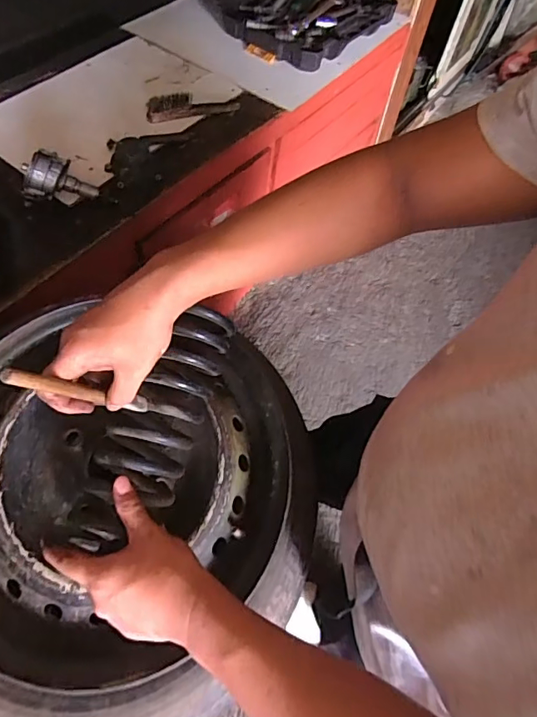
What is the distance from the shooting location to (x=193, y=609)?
39.4 cm

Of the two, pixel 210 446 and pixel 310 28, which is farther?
pixel 310 28

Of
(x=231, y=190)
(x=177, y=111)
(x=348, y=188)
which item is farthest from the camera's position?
(x=231, y=190)

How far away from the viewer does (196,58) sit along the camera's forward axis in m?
1.093

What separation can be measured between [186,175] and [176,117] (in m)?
0.165

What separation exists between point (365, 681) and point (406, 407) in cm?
18.6

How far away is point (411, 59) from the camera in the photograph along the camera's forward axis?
144.1 centimetres

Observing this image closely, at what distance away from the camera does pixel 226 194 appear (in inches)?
41.76

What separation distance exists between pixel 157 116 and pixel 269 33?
39.9cm

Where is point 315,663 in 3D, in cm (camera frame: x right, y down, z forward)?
(3.1, 20.6, 37.7)

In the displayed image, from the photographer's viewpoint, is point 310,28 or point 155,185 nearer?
point 155,185

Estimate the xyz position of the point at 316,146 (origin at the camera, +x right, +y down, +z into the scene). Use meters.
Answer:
(0.137, -0.621, 1.291)

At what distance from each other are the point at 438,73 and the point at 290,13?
1067mm

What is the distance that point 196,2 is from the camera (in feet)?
3.896

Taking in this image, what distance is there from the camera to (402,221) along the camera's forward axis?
1.244 ft

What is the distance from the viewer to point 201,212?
1024 millimetres

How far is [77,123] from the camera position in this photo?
950mm

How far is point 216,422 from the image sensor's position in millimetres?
557

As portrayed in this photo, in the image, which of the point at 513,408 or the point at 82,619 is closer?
the point at 513,408

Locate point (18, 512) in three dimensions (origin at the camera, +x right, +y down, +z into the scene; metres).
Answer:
(-0.253, 0.147, 0.501)

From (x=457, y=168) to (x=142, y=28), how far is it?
1.178m

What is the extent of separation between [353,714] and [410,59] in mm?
1677

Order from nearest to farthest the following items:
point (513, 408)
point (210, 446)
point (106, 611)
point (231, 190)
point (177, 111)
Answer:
point (513, 408) < point (106, 611) < point (210, 446) < point (177, 111) < point (231, 190)
